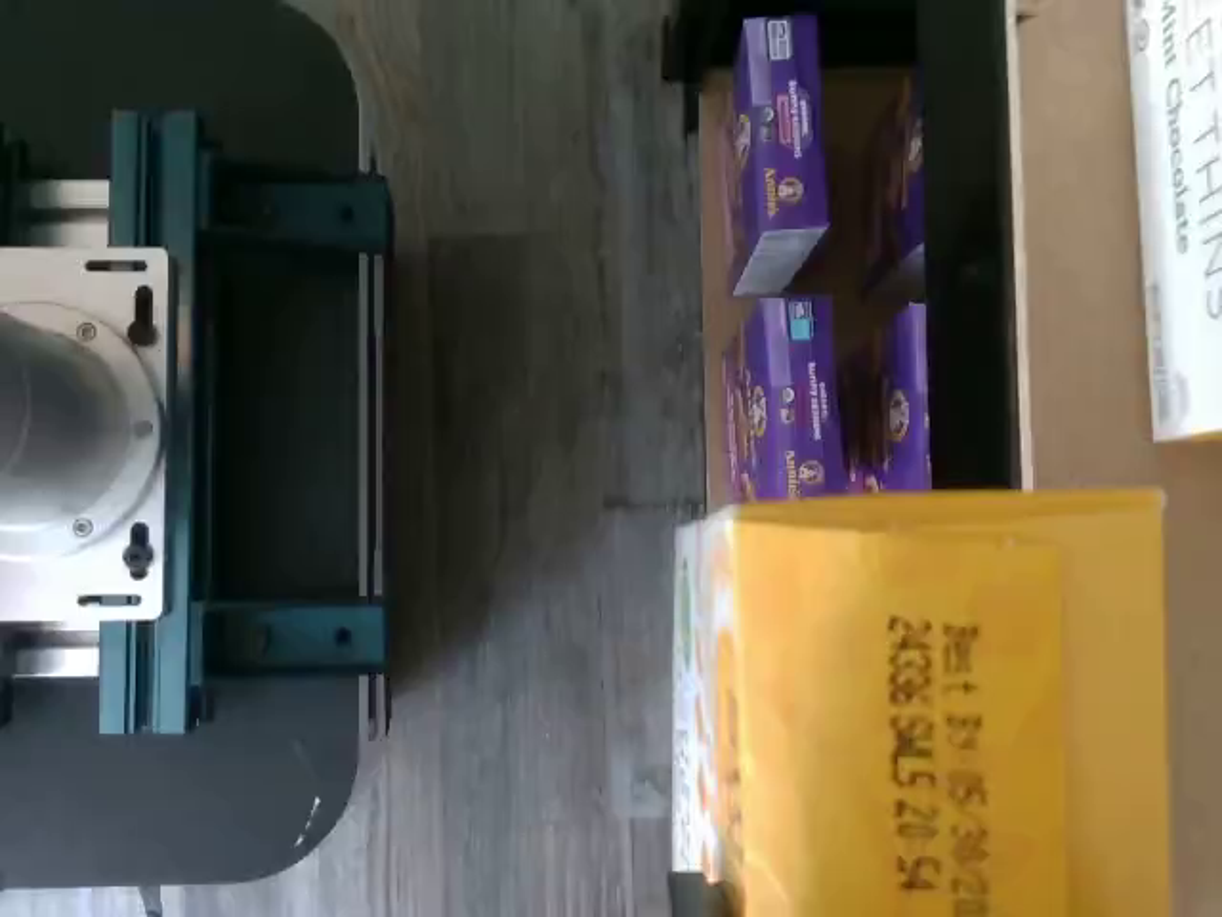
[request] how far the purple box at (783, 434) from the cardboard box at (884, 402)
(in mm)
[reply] 106 millimeters
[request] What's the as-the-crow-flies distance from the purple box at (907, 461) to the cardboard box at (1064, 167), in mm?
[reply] 464 millimeters
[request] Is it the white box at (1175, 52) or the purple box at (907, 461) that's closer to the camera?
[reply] the white box
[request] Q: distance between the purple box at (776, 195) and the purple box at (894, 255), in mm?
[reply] 148 millimeters
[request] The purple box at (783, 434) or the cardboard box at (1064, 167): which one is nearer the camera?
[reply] the cardboard box
